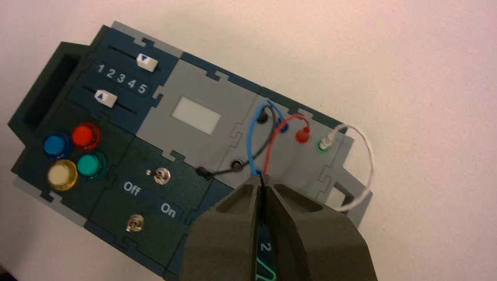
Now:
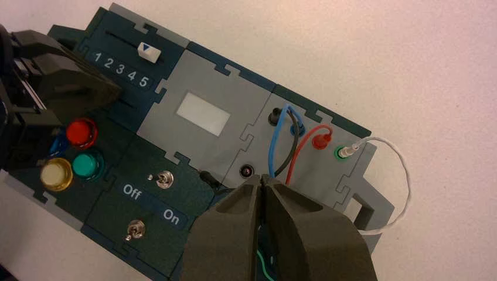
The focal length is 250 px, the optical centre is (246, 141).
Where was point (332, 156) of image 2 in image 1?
[314, 149]
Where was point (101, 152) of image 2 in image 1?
[103, 153]
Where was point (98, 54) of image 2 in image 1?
[101, 66]
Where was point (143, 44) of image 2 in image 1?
[141, 55]
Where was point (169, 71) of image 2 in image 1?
[164, 79]
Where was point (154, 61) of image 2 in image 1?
[152, 70]
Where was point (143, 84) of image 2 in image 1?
[142, 90]
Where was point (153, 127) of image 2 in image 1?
[149, 129]
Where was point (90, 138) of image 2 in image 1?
[93, 141]
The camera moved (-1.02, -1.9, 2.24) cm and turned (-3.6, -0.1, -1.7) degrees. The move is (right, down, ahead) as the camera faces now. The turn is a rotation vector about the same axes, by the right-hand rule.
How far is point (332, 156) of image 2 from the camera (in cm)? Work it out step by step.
In image 1: (314, 149)
Lens distortion: small
Corrected for the turn = (314, 149) rotated by (3.6, 0.1, 1.7) degrees = (314, 135)
Shift in y = 135 - 156 = -21 px
Pixels from centre = 135 - 141 = -6 px
Depth = (focal length * move down - pixels from centre * move ahead) / shift = (250 * (-1.9) - (-6) * 2.24) / (-21) = (-475 - (-13.44)) / (-21) = -461.56 / (-21) = 22.0 cm
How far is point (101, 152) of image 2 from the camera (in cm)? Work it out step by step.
In image 1: (103, 153)
Lens distortion: small
Corrected for the turn = (103, 153) rotated by (3.6, 0.1, 1.7) degrees = (104, 133)
Shift in y = 133 - 152 = -19 px
Pixels from centre = 133 - 141 = -8 px
Depth = (focal length * move down - pixels from centre * move ahead) / shift = (250 * (-1.9) - (-8) * 2.24) / (-19) = (-475 - (-17.92)) / (-19) = -457.08 / (-19) = 24.1 cm
